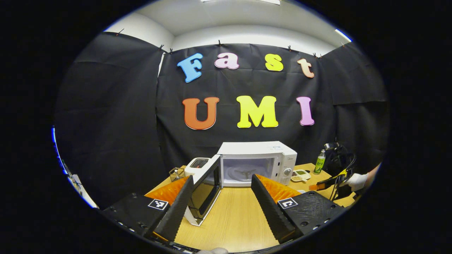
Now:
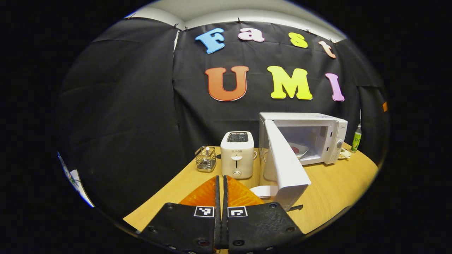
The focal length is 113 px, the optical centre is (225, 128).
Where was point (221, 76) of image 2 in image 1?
[195, 106]
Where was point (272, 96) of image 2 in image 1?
[238, 125]
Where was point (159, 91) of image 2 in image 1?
[144, 118]
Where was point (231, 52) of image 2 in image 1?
[206, 81]
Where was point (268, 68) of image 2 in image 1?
[237, 98]
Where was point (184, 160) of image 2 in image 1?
[165, 175]
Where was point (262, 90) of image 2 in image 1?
[230, 120]
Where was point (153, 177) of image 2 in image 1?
[140, 187]
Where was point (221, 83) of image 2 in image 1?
[195, 114]
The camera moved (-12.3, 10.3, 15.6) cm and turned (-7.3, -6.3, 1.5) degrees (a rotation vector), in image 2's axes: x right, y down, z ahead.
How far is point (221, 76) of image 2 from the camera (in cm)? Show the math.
In image 1: (195, 106)
Lens distortion: too large to triangulate
Depth by eye: about 68.4 cm
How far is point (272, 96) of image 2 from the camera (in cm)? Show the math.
In image 1: (238, 125)
Lens distortion: too large to triangulate
Depth by eye: about 68.3 cm
